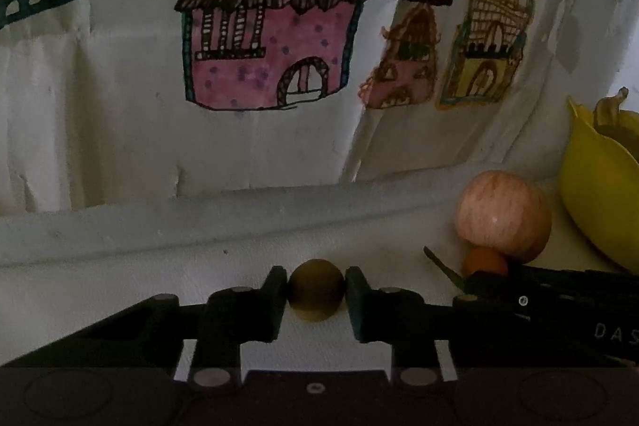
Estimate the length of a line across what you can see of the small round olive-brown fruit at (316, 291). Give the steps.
True size ≈ 2.7 cm
Endpoints: (316, 259), (316, 321)
Size in the image = 321 − 259 = 62 px
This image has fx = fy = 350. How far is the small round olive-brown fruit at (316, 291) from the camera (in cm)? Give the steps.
Distance from the camera = focal length × true size / size in the image = 350 × 2.7 / 62 = 15.2 cm
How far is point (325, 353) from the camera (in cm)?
15.2
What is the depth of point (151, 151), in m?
0.138
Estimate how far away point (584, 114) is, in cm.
30.8
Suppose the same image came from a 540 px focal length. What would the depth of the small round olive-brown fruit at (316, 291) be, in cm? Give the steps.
Distance from the camera = focal length × true size / size in the image = 540 × 2.7 / 62 = 23.5 cm
